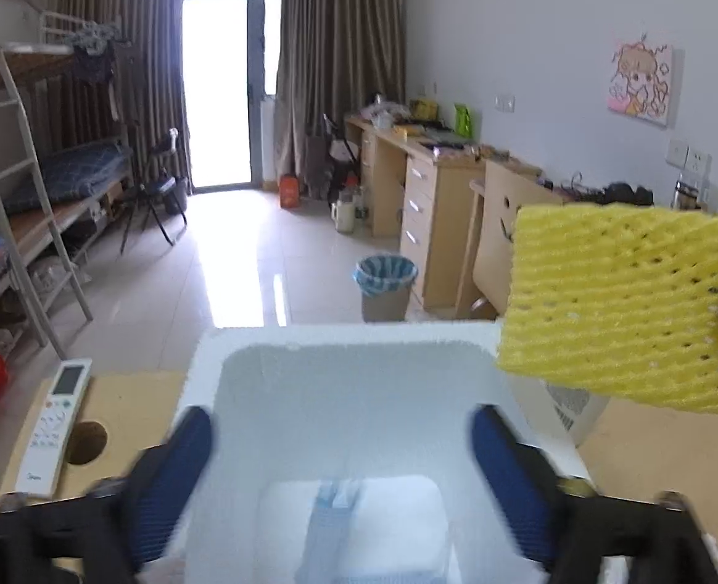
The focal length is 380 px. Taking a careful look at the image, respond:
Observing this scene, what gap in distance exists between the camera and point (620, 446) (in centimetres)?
31.9

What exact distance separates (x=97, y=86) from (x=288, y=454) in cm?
374.5

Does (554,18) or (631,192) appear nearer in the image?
(631,192)

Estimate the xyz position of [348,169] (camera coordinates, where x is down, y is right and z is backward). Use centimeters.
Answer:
(-95.2, -7.8, -285.3)

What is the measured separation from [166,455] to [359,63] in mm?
3585

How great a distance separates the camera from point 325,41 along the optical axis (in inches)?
110.05

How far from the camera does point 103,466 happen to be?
27.2cm

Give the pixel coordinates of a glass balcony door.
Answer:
(218,89)

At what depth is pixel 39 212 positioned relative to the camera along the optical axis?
173.1 cm

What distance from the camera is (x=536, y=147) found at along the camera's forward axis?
5.315 ft

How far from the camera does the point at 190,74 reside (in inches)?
111.22

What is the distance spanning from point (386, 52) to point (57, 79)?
3.109 metres

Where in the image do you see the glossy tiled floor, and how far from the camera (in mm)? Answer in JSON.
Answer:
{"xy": [227, 283], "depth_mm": 2018}

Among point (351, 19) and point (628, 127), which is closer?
point (628, 127)

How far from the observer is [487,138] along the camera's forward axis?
6.669 ft

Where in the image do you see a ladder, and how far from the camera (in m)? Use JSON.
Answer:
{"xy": [29, 197], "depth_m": 1.886}

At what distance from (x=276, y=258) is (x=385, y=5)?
2542mm

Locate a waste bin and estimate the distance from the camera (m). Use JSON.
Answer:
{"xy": [384, 286], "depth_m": 1.564}

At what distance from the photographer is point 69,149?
2.439m

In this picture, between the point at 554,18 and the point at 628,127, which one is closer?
the point at 628,127

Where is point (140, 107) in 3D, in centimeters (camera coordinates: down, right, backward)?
(-164.7, -188.3, -264.7)
